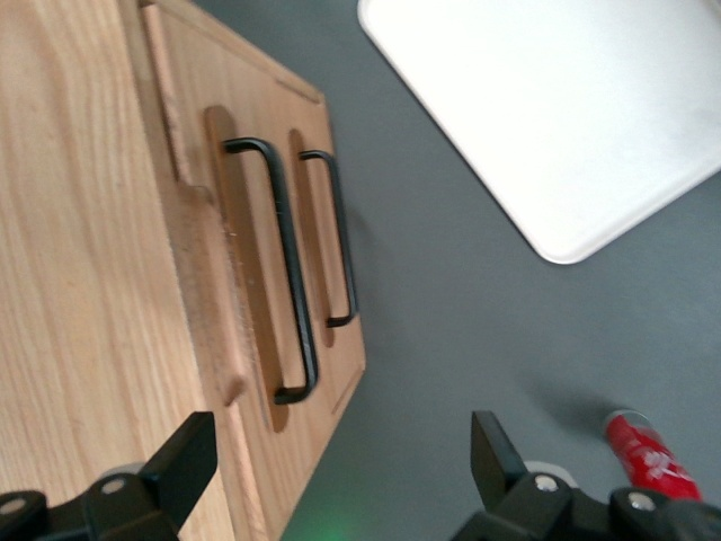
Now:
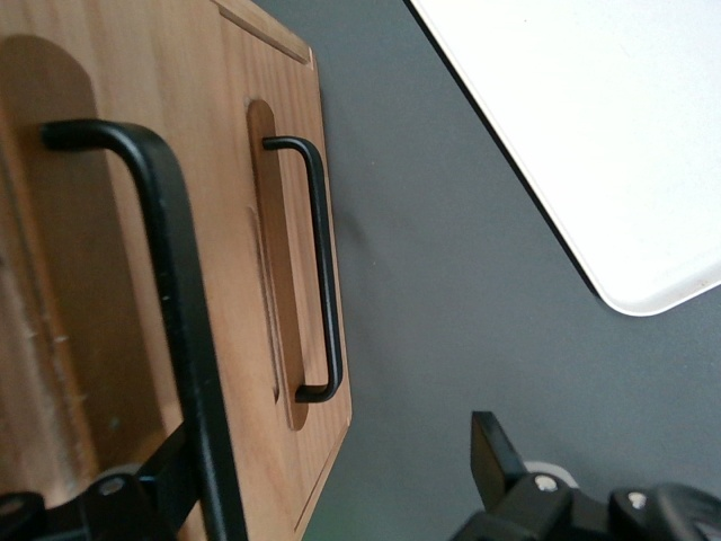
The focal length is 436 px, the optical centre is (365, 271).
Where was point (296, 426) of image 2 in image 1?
[329, 344]
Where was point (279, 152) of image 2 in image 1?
[308, 162]
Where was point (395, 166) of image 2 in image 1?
[385, 171]
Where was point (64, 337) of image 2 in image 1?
[235, 234]
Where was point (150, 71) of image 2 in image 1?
[250, 117]
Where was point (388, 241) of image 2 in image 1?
[383, 226]
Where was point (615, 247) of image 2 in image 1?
[544, 216]
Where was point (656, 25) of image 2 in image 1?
[551, 64]
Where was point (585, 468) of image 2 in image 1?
[545, 388]
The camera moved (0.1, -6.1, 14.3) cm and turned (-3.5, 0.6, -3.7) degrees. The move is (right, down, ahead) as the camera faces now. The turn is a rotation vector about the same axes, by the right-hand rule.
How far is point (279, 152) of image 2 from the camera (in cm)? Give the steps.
Match in image 1: (308, 162)
Lens distortion: small
With the camera's turn undone = (308, 162) rotated by (3.5, -0.6, 3.7) degrees = (310, 129)
Parallax in x = 310 - 279 = 31 px
Pixels from centre = 310 - 365 = -55 px
Depth = (focal length × move right - pixels from centre × move ahead) / parallax = (436 × 0.1 - (-55) × 14.3) / 31 = (43.6 - (-786.5)) / 31 = 830.1 / 31 = 26.8 cm
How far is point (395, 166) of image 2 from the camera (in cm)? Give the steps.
Match in image 1: (385, 171)
Lens distortion: small
With the camera's turn undone = (385, 171) rotated by (3.5, -0.6, 3.7) degrees = (388, 144)
Parallax in y = 144 - 166 = -22 px
Pixels from centre = 144 - 271 = -127 px
Depth = (focal length × move down - pixels from centre × move ahead) / parallax = (436 × (-6.1) - (-127) × 14.3) / (-22) = (-2659.6 - (-1816.1)) / (-22) = -843.5 / (-22) = 38.3 cm
